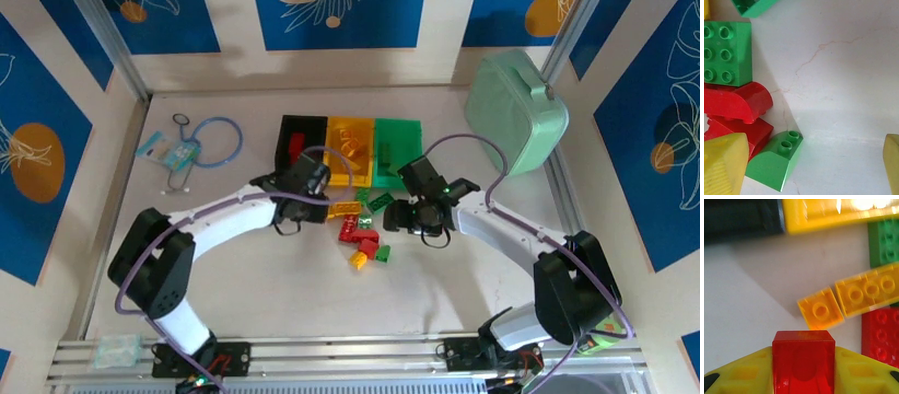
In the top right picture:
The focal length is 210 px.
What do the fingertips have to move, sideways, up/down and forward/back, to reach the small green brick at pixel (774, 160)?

Left 2.9 cm, down 4.9 cm, forward 3.2 cm.

